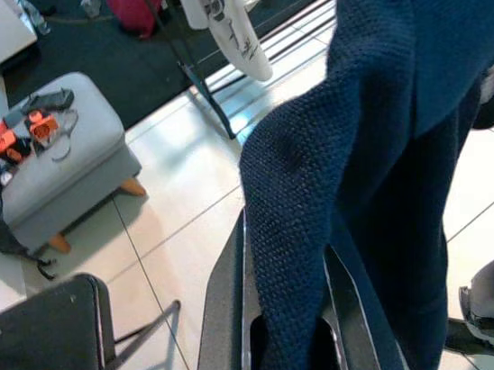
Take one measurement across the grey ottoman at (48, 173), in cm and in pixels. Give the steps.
Actual span ≈ 39.4 cm
Opposite edges: (4, 206), (120, 121)
Span in pixels = sqrt((120 - 4)^2 + (206 - 121)^2) = 144 px
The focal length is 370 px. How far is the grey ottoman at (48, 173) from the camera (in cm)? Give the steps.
Depth = focal length * actual span / span in pixels = 370 * 39.4 / 144 = 101.2 cm
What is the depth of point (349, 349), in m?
0.060
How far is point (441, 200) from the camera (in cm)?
12.2
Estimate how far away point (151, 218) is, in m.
1.274
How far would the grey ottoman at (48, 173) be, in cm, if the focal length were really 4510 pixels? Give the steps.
Depth = focal length * actual span / span in pixels = 4510 * 39.4 / 144 = 1234.0 cm
